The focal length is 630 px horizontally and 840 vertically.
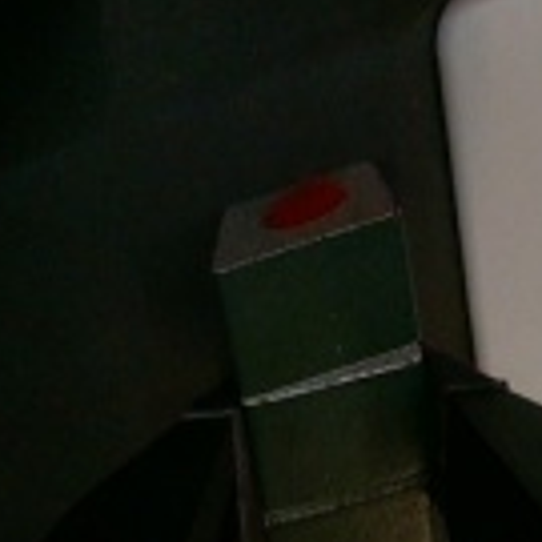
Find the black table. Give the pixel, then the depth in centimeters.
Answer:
[90,250], 14.4 centimeters

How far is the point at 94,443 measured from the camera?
15.7cm

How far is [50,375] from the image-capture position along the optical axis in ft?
0.50

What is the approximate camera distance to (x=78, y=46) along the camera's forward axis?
133mm

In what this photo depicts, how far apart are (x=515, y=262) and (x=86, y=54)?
9.8 centimetres

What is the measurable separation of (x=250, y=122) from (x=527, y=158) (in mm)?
59

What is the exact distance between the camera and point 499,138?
130 mm

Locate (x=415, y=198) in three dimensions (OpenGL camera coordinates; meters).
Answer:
(0.032, 0.012, -0.137)

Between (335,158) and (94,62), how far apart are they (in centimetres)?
5.2

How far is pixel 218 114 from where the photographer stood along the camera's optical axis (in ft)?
0.44

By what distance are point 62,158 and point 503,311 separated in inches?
3.97

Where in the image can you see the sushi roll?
[311, 291]

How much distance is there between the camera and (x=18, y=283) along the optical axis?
148 mm

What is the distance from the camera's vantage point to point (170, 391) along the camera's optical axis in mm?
152

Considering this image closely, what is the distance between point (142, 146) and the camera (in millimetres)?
137

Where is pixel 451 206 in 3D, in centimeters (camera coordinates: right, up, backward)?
(4.0, 1.1, -13.7)
